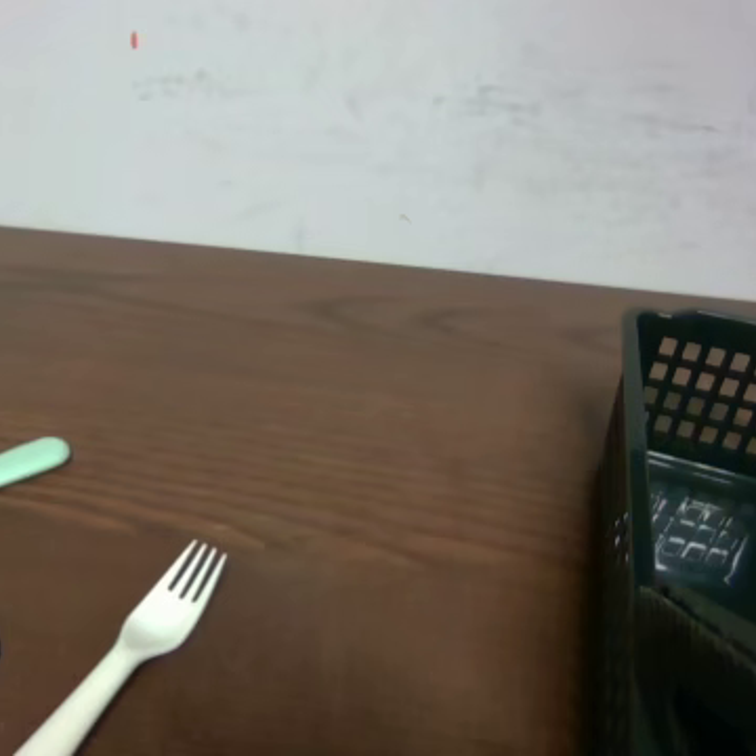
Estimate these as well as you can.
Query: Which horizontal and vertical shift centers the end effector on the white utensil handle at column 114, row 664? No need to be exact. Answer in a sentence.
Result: For a straight-on approach to the white utensil handle at column 114, row 664, shift the end effector 7 cm to the left and 14 cm down.
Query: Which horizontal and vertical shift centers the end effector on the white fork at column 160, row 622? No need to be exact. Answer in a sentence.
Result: For a straight-on approach to the white fork at column 160, row 622, shift the end effector 6 cm to the left and 14 cm down.
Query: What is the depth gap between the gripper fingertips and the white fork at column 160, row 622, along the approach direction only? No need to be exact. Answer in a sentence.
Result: Looking down the gripper's axis, the fingertips are behind the white fork at column 160, row 622 by 13 cm.
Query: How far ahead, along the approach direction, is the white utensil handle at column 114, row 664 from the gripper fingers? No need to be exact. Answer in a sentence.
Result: In the gripper's forward direction, the gap from the tips to the white utensil handle at column 114, row 664 measures 12 cm.
